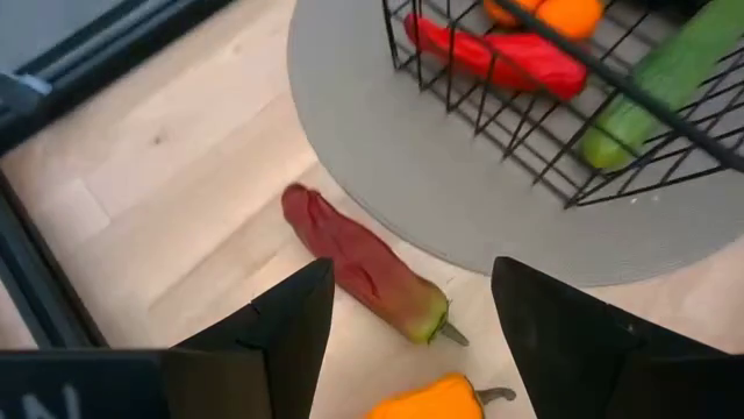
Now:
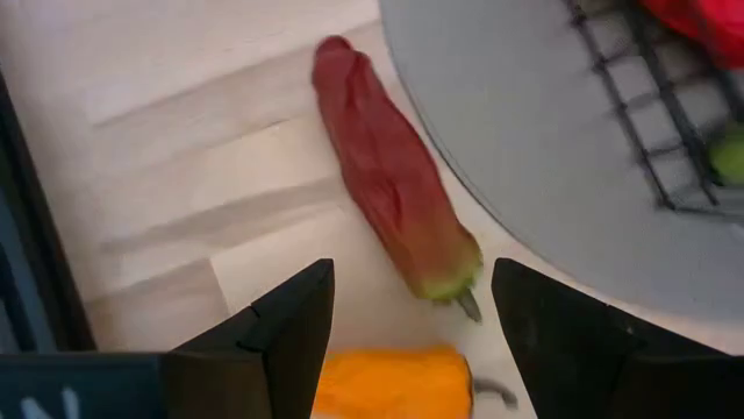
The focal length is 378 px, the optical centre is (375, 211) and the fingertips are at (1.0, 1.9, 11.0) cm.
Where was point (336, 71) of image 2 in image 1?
[299, 207]
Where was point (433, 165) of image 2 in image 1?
[384, 245]
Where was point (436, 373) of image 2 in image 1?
[446, 394]
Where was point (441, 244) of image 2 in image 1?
[411, 297]
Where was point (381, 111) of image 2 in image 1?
[337, 222]
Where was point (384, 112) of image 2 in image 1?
[339, 222]
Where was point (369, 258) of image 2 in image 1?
[372, 329]
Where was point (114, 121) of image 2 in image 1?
[160, 301]
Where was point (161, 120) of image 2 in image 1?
[191, 286]
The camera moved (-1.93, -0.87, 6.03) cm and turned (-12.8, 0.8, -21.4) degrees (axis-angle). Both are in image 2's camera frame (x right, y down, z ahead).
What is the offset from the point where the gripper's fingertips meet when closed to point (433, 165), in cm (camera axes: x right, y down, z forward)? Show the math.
In image 1: (384, 245)
Lens distortion: small
Without the rotation = (384, 245) rotated by (12.8, -0.8, 21.4) degrees = (381, 162)
Parallax in x = 381 - 433 = -52 px
Pixels from centre = 381 - 375 = 6 px
Depth = (focal length * move right - pixels from centre * move ahead) / parallax = (378 * (-1.93) - 6 * 6.03) / (-52) = (-729.54 - 36.18) / (-52) = -765.72 / (-52) = 14.7 cm
Right of the camera = (x - centre x) * depth / focal length = (433 - 375) * 14.7 / 378 = 2.3 cm
Down from the camera = (y - centre y) * depth / focal length = (165 - 211) * 14.7 / 378 = -1.8 cm
From the fingertips = (right, down, depth) - fingertips = (2.3, -1.8, 14.7) - (1.0, 1.9, 11.0) = (1.3, -3.7, 3.7) cm
Between the fingers? no
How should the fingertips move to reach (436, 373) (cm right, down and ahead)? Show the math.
In image 1: (446, 394)
Lens distortion: small
Without the rotation = (446, 394) rotated by (12.8, -0.8, 21.4) degrees = (384, 311)
Parallax in y = 311 - 373 = -62 px
Pixels from centre = 311 - 211 = 100 px
Depth = (focal length * move down - pixels from centre * move ahead) / parallax = (378 * (-0.87) - 100 * 6.03) / (-62) = (-328.86 - 603) / (-62) = -931.86 / (-62) = 15.0 cm
Right of the camera = (x - centre x) * depth / focal length = (436 - 375) * 15.0 / 378 = 2.4 cm
Down from the camera = (y - centre y) * depth / focal length = (373 - 211) * 15.0 / 378 = 6.4 cm
From the fingertips = (right, down, depth) - fingertips = (2.4, 6.4, 15.0) - (1.0, 1.9, 11.0) = (1.4, 4.5, 4.0) cm
Between the fingers? no
